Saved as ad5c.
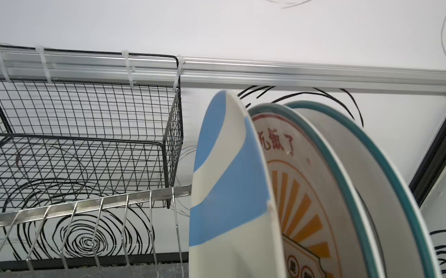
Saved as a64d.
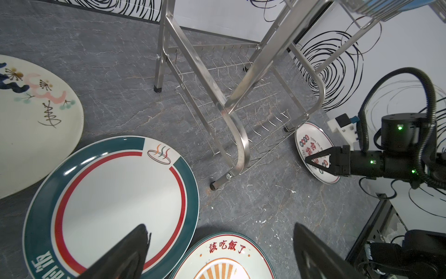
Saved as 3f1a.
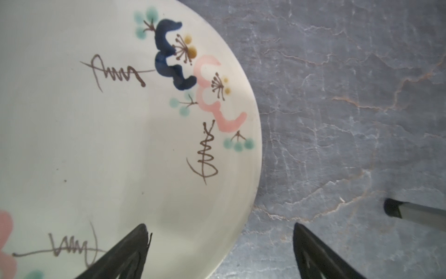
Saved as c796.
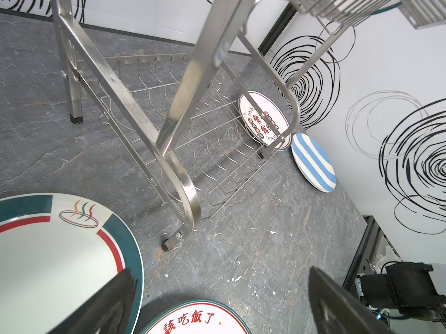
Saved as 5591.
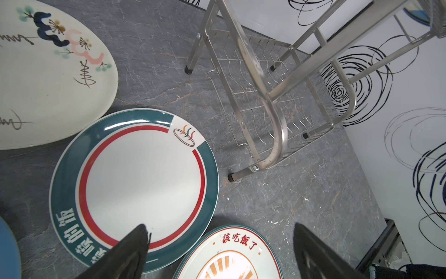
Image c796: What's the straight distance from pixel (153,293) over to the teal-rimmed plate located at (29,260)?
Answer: 0.137 meters
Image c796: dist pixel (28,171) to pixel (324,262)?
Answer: 0.560 meters
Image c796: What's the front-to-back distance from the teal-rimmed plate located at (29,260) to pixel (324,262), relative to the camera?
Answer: 0.241 meters
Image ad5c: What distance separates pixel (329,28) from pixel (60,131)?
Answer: 0.461 meters
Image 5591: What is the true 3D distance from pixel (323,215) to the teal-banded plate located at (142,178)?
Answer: 0.437 meters
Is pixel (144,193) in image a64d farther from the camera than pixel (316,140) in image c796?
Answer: nope
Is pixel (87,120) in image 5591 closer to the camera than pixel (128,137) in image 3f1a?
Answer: nope
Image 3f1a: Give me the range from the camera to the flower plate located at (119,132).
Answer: 0.109 meters
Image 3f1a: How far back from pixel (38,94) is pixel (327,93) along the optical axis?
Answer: 0.053 meters
